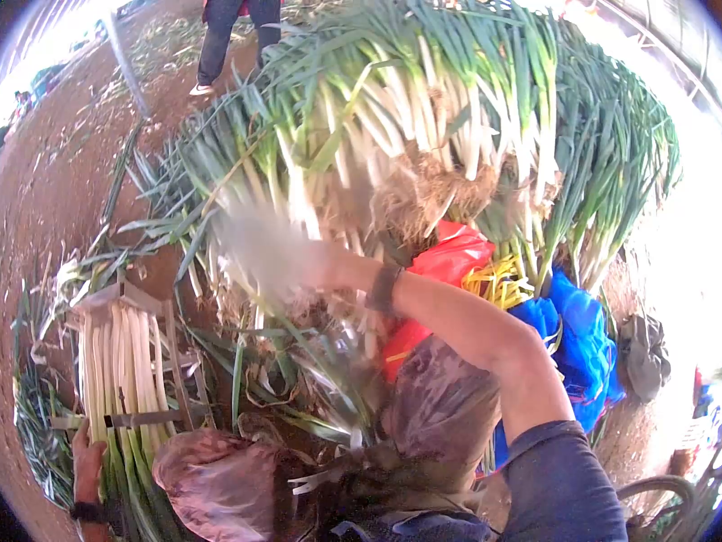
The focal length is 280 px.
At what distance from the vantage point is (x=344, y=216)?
2.194 feet

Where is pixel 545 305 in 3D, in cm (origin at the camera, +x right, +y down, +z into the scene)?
(56.6, 10.4, 71.0)

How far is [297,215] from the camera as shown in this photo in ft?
2.012

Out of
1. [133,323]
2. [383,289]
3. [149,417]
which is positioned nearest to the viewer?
[383,289]

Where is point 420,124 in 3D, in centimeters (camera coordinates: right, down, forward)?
(13.9, -34.7, 58.2)

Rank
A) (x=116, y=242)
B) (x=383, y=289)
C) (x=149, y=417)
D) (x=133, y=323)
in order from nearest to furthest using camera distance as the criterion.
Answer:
(x=383, y=289) < (x=149, y=417) < (x=133, y=323) < (x=116, y=242)

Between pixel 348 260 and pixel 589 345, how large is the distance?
0.835 meters

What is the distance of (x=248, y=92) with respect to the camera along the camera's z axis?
2.322 feet

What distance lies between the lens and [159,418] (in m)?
0.435

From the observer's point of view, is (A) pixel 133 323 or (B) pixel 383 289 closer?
(B) pixel 383 289

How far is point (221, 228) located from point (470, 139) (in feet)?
2.388

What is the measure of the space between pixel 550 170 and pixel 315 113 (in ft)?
2.177

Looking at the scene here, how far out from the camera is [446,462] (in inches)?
14.18

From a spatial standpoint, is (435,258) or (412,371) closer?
(412,371)

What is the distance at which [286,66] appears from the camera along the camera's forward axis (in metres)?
0.675

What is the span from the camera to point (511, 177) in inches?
24.68

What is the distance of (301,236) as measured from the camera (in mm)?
617

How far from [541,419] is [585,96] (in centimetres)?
95.6

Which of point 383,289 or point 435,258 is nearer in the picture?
point 383,289

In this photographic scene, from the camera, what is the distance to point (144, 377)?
46.0 centimetres

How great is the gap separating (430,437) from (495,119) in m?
0.762

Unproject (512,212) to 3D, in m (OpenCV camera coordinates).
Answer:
(0.416, -0.163, 0.669)

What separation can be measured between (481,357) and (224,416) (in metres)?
0.730
